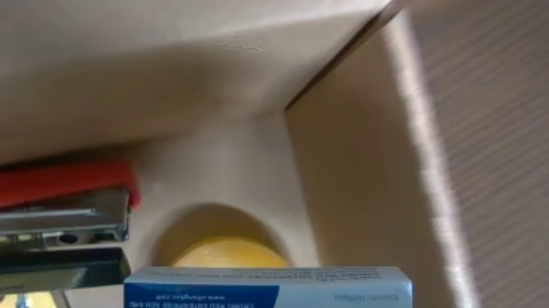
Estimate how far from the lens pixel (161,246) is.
About 18.2 centimetres.

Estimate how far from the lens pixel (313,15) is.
About 10.2 centimetres.

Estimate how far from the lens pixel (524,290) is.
About 21.1 centimetres.

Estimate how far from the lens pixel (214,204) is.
About 19.0 centimetres.

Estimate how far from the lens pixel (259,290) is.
About 8.1 centimetres.

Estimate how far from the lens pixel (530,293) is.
About 21.1 centimetres.

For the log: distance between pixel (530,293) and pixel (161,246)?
About 16.1 centimetres.

